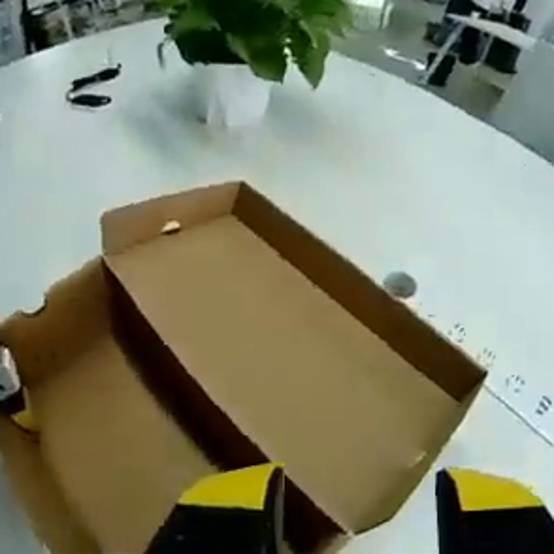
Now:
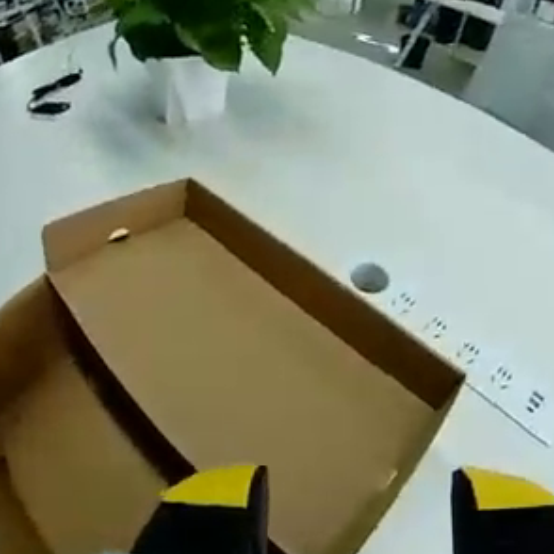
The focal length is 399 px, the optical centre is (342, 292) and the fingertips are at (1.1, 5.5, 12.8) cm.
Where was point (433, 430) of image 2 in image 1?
[456, 419]
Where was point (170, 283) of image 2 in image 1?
[222, 274]
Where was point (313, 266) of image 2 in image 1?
[354, 269]
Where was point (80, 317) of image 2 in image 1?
[137, 299]
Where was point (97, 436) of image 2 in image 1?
[139, 416]
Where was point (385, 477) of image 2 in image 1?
[414, 457]
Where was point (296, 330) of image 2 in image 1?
[335, 325]
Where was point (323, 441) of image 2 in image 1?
[360, 421]
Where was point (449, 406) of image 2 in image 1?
[471, 400]
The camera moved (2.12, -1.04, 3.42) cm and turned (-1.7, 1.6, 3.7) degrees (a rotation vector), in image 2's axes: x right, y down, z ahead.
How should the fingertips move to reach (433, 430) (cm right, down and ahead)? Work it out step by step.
In image 1: (456, 419)
Lens distortion: large, but it mostly cancels out here
Corrected for the turn = (456, 419) rotated by (1.7, -1.6, -3.7) degrees = (451, 398)
Shift in y = 398 − 430 = -32 px
Pixels from centre = 398 − 292 = 106 px
Depth = (focal length × move down − pixels from centre × move ahead) / shift = (399 × (-1.04) − 106 × 3.42) / (-32) = (-414.96 − 362.52) / (-32) = -777.48 / (-32) = 24.3 cm
Right of the camera ≈ 5.9 cm
Down from the camera ≈ 8.9 cm
From the fingertips = (right, down, depth) − fingertips = (5.9, 8.9, 24.3) − (1.1, 5.5, 12.8) = (4.8, 3.4, 11.5) cm
Would the fingertips close on that exact spot? no
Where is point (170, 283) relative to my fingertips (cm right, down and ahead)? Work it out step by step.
In image 1: (222, 274)
Lens distortion: too large to triangulate
Depth ≈ 28.4 cm
Right of the camera ≈ -13.1 cm
Down from the camera ≈ -0.7 cm
From the fingertips = (right, down, depth) − fingertips = (-13.1, -0.7, 28.4) − (1.1, 5.5, 12.8) = (-14.2, -6.2, 15.6) cm
Would the fingertips close on that exact spot? no
